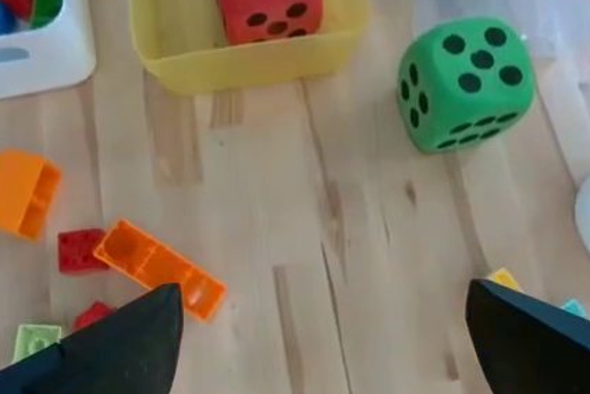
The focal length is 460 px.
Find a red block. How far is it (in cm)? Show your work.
Location: (272, 10)
Endpoints: (221, 13), (322, 13)
Size in the image = 322 - 221 = 101 px
Actual size ≈ 8.0 cm
Distance from the camera = focal length * actual size / size in the image = 460 * 8.0 / 101 = 36.4 cm
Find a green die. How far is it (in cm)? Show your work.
Location: (466, 67)
Endpoints: (398, 99), (531, 66)
Size in the image = sqrt((531 - 398)^2 + (99 - 66)^2) = 137 px
Actual size ≈ 10.1 cm
Distance from the camera = focal length * actual size / size in the image = 460 * 10.1 / 137 = 33.9 cm
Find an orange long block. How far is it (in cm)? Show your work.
Location: (130, 251)
Endpoints: (106, 236), (218, 305)
Size in the image = sqrt((218 - 106)^2 + (305 - 236)^2) = 132 px
Actual size ≈ 9.5 cm
Distance from the camera = focal length * actual size / size in the image = 460 * 9.5 / 132 = 33.1 cm
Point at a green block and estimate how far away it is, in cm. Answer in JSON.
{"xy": [36, 336], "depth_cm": 33.1}
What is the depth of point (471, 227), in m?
0.381
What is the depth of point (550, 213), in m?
0.386
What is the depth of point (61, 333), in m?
0.332
